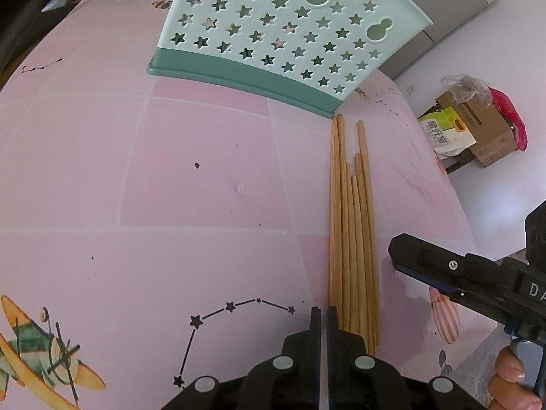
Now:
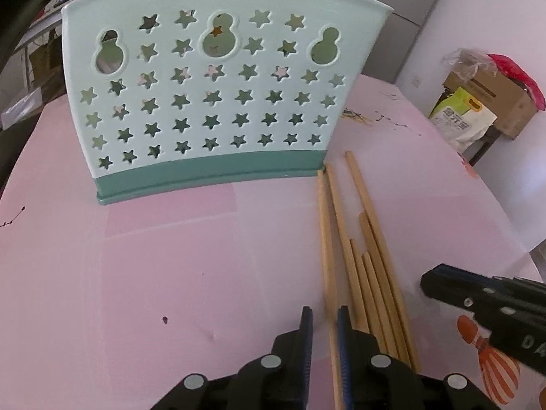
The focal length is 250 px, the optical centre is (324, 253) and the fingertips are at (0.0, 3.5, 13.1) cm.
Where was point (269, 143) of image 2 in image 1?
[307, 78]
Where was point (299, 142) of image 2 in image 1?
[328, 86]
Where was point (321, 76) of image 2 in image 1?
[366, 47]
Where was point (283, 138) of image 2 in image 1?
[318, 78]
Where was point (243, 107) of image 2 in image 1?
[305, 44]
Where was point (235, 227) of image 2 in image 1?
[266, 127]
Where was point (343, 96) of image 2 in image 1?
[373, 66]
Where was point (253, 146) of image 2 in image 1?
[295, 76]
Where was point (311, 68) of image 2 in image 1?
[363, 39]
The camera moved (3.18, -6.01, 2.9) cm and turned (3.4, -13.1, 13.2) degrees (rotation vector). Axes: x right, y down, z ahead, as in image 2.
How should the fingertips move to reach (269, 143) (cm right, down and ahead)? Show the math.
In image 1: (307, 78)
Lens distortion: too large to triangulate
Estimated depth ≈ 15.4 cm
Right of the camera ≈ -3.7 cm
Down from the camera ≈ -7.4 cm
From the fingertips = (right, down, depth) - fingertips = (-3.7, -7.4, 15.4) - (0.0, 3.5, 13.1) = (-3.7, -10.9, 2.3) cm
Is that point where the fingertips would close? no
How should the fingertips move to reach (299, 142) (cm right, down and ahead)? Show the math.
In image 1: (328, 86)
Lens distortion: too large to triangulate
Estimated depth ≈ 16.4 cm
Right of the camera ≈ -1.7 cm
Down from the camera ≈ -7.9 cm
From the fingertips = (right, down, depth) - fingertips = (-1.7, -7.9, 16.4) - (0.0, 3.5, 13.1) = (-1.7, -11.4, 3.3) cm
Is that point where the fingertips would close? no
